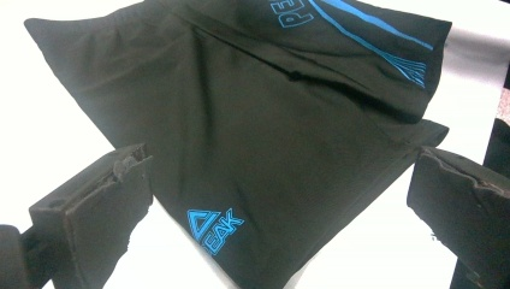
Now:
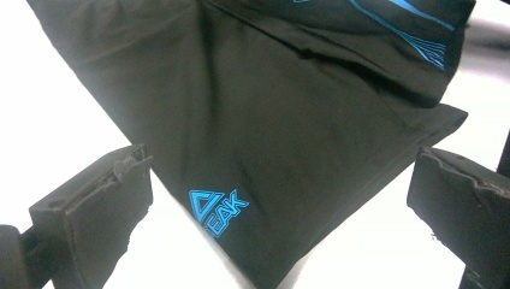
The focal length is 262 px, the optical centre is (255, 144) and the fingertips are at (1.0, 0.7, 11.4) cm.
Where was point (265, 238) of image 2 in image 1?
[261, 253]
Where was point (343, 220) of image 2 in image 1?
[337, 233]
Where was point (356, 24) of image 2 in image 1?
[341, 47]
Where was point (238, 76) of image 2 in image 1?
[232, 99]
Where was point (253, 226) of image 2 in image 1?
[249, 243]
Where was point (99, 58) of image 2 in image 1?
[98, 85]
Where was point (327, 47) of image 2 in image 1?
[315, 69]
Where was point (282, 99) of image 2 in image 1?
[273, 120]
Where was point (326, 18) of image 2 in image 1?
[313, 42]
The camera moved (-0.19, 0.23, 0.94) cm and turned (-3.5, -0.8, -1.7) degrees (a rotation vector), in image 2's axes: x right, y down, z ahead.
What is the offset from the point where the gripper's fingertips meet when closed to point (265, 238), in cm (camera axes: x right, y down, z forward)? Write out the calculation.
Match in image 1: (261, 253)
Lens distortion: small
With the camera's turn undone = (261, 253) rotated by (3.5, 0.8, 1.7) degrees = (262, 235)
Parallax in x = 262 - 265 = -3 px, too small to triangulate
Depth ≈ 14.4 cm
Right of the camera = (x - centre x) × depth / focal length = (265 - 255) × 14.4 / 262 = 0.5 cm
Down from the camera = (y - centre y) × depth / focal length = (238 - 144) × 14.4 / 262 = 5.2 cm
Offset = (right, down, depth) - fingertips = (0.5, 5.2, 14.4) - (1.0, 0.7, 11.4) = (-0.5, 4.5, 3.0) cm
Would closing now pinch that exact spot? no
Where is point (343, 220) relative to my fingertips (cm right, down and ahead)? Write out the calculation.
Match in image 1: (337, 233)
Lens distortion: small
With the camera's turn undone = (337, 233) rotated by (3.5, 0.8, 1.7) degrees = (337, 218)
Parallax in x = 337 - 343 = -6 px, too small to triangulate
Depth ≈ 15.9 cm
Right of the camera = (x - centre x) × depth / focal length = (343 - 255) × 15.9 / 262 = 5.3 cm
Down from the camera = (y - centre y) × depth / focal length = (220 - 144) × 15.9 / 262 = 4.6 cm
Offset = (right, down, depth) - fingertips = (5.3, 4.6, 15.9) - (1.0, 0.7, 11.4) = (4.3, 3.9, 4.5) cm
Would closing now pinch that exact spot? no
